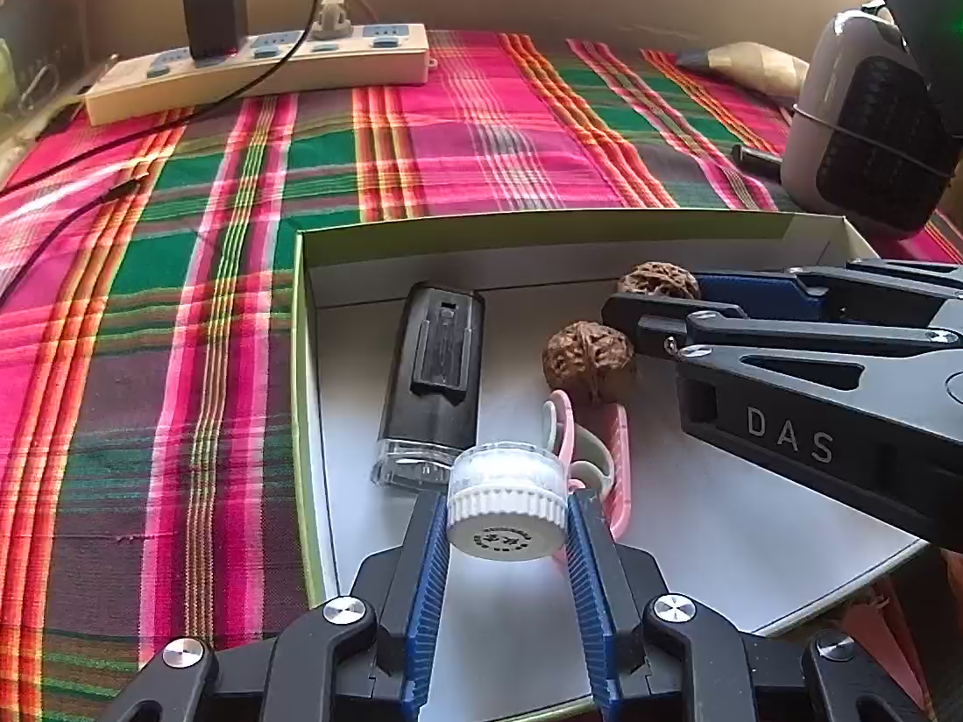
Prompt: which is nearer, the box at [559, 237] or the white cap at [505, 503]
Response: The white cap

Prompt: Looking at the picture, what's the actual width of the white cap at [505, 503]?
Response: 26 millimeters

